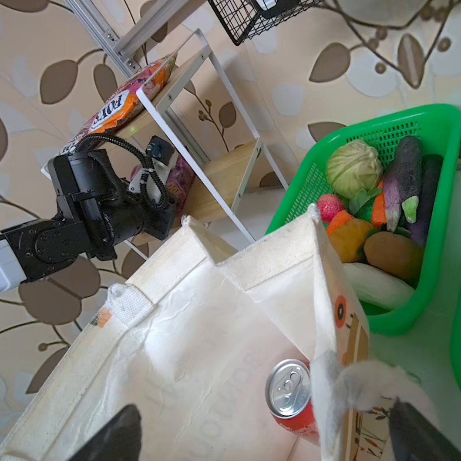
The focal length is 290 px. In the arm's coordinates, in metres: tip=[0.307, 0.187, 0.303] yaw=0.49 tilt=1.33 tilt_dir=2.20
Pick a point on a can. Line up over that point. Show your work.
Can: pixel (289, 379)
Spot straight below the gripper: (317, 457)
Error right in the image ≈ -0.071 m
Error up in the image ≈ 0.103 m
Image right, in the arm's axes = (cos(yaw), sin(yaw)) = (cos(0.49), sin(0.49)) = (0.882, 0.471)
Image up, in the arm's axes = (-sin(yaw), cos(yaw)) = (-0.471, 0.882)
Move = error right * image right + error up * image up = -0.071 * (0.882, 0.471) + 0.103 * (-0.471, 0.882) = (-0.111, 0.057) m
Goal = tip + move = (0.307, 0.187) + (-0.111, 0.057) = (0.196, 0.244) m
Distance to move = sqrt((-0.111)^2 + 0.057^2) = 0.125 m
Lined up before moving (within 0.02 m)? 0.125 >= 0.02, so no
